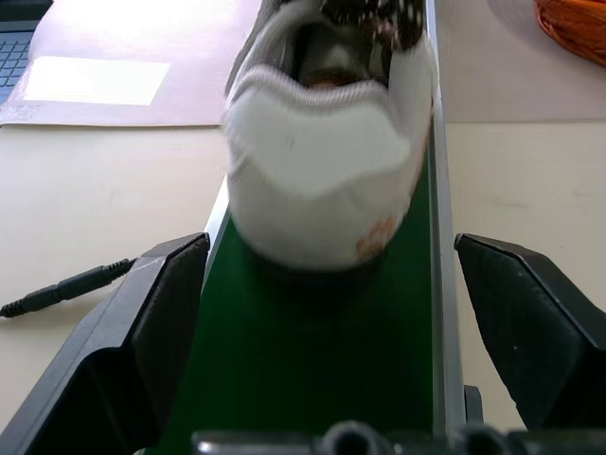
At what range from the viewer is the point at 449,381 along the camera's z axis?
10.2cm

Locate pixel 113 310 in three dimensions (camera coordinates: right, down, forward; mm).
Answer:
(-33, 14, 64)

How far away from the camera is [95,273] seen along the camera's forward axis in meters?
0.167

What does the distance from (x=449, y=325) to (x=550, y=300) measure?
0.154ft

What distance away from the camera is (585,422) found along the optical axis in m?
0.062

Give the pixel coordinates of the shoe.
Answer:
(327, 166)

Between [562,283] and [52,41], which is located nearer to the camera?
[562,283]

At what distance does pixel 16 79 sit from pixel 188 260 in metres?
0.300

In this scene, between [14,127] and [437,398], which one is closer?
[437,398]

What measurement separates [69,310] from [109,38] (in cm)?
25.0

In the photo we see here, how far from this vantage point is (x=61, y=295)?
0.165 meters

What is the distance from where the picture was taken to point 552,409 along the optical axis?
2.53 inches

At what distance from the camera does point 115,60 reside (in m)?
0.294

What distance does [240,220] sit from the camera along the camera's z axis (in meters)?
0.105

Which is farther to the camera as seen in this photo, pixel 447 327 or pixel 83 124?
pixel 83 124

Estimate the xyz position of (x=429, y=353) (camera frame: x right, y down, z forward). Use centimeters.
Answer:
(3.6, 3.6, 10.6)

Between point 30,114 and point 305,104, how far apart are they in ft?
0.856

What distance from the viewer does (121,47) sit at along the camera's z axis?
303 mm
